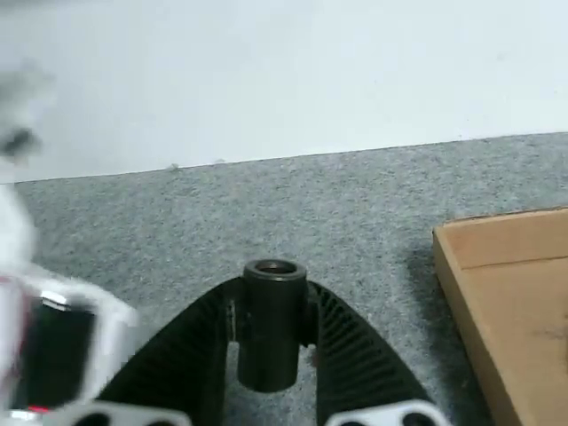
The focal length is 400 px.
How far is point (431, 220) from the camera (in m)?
0.322
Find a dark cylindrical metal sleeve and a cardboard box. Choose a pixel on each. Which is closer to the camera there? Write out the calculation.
Dark cylindrical metal sleeve: pixel (275, 297), depth ≈ 11.4 cm
Cardboard box: pixel (501, 265), depth ≈ 26.7 cm
Depths: 11.4 < 26.7
Answer: dark cylindrical metal sleeve
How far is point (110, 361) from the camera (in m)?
0.131
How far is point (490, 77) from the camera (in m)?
0.382
